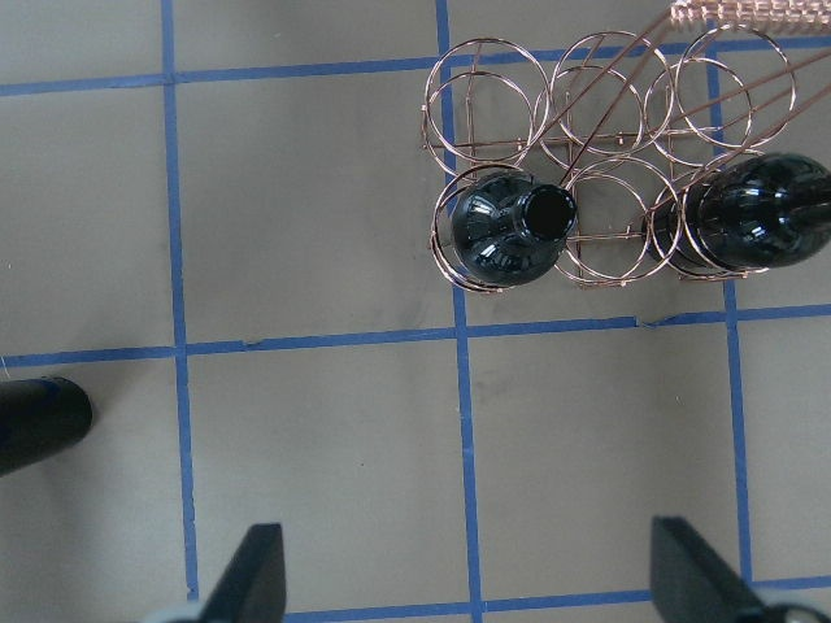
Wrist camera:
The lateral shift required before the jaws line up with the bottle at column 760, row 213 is 19 cm right.
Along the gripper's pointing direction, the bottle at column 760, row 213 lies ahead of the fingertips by 22 cm.
